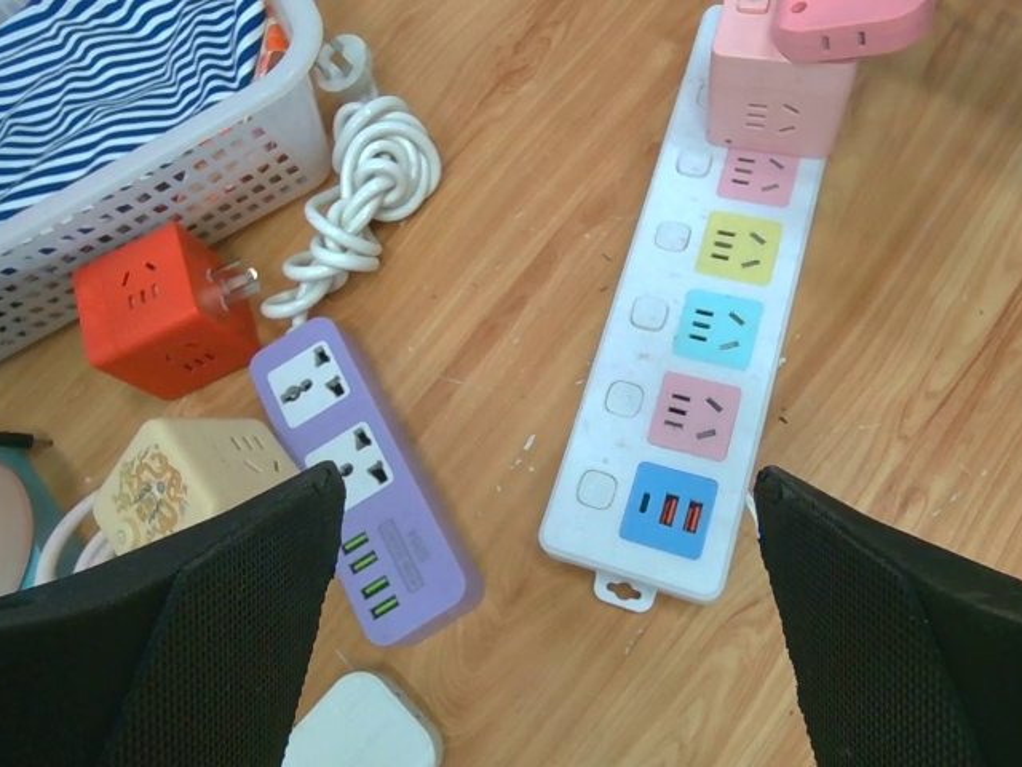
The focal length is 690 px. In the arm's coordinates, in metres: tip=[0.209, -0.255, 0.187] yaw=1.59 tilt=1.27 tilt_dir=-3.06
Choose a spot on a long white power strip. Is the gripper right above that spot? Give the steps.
Long white power strip: at (661, 451)
Going straight down, the gripper lands at: (611, 569)
Offset right in the image ≈ 0.022 m
Offset up in the image ≈ 0.049 m
Image right, in the arm's axes = (cos(yaw), sin(yaw)) = (cos(1.59), sin(1.59)) = (-0.019, 1.000)
Image up, in the arm's axes = (-sin(yaw), cos(yaw)) = (-1.000, -0.019)
Move = offset right × image right + offset up × image up = 0.022 × (-0.019, 1.000) + 0.049 × (-1.000, -0.019) = (-0.049, 0.021) m
Target = tip + move = (0.209, -0.255) + (-0.049, 0.021) = (0.160, -0.234) m
Distance to move = √((-0.049)² + 0.021²) = 0.053 m
Lined up (within 0.02 m)? 0.053 ≥ 0.02, so no
